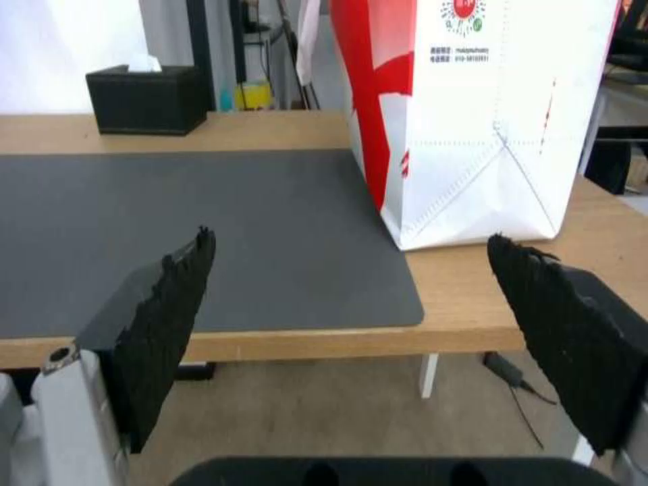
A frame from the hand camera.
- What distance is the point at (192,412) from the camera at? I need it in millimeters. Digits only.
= 1183
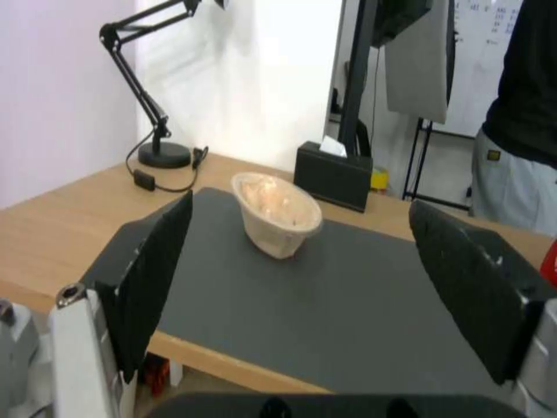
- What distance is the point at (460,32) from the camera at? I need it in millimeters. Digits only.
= 2427
